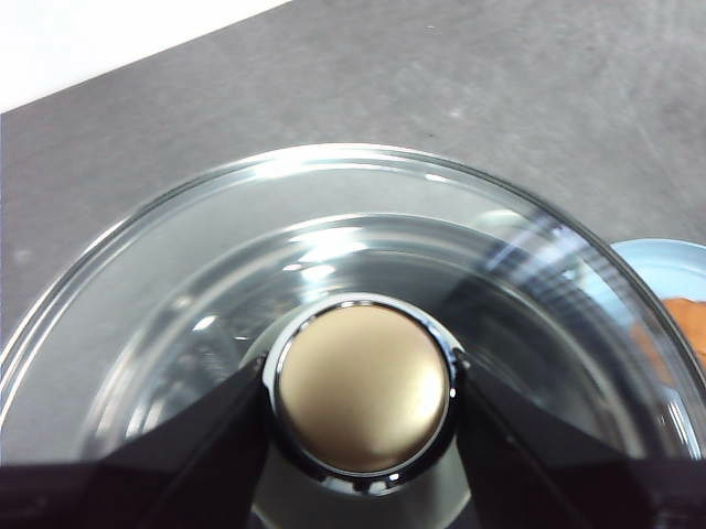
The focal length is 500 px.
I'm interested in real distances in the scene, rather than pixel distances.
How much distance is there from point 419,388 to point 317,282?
0.262ft

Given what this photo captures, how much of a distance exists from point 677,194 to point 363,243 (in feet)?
1.25

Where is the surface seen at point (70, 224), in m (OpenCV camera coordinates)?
(-0.257, -0.036, 0.444)

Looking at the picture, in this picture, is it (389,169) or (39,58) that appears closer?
(389,169)

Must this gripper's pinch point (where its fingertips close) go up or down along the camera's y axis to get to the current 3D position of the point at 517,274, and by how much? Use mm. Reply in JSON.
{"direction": "up", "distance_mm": 24}

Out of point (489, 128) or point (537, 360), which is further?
point (489, 128)

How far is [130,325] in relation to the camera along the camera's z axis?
164mm

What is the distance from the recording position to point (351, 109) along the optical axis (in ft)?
1.66

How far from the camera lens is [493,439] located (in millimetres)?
95

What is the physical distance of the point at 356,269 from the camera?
17.8 centimetres

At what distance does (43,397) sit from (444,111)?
0.44 meters

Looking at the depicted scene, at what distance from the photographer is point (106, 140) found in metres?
0.50

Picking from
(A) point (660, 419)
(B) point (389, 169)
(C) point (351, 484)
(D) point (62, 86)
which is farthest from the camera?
(D) point (62, 86)

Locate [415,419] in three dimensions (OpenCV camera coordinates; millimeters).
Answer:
(11, 31, 102)

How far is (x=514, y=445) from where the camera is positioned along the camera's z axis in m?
0.09

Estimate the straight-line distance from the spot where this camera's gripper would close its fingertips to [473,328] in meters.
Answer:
0.05

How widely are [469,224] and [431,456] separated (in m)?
0.10

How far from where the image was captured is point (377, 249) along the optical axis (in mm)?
179

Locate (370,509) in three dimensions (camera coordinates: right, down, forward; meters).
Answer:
(0.002, 0.054, 0.111)

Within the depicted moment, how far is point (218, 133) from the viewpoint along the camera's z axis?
491mm

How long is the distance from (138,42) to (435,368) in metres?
0.59

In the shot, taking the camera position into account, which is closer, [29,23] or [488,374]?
[488,374]

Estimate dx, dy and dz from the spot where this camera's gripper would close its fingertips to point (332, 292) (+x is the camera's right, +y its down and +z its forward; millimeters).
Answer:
(-10, -17, 44)

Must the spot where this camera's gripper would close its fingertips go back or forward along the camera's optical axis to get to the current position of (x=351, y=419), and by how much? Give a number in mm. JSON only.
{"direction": "back", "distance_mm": 31}

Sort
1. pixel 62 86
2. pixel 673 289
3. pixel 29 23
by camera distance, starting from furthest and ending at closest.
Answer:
pixel 62 86 → pixel 29 23 → pixel 673 289

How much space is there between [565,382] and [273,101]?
1.444 feet

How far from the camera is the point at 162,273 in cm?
17.1
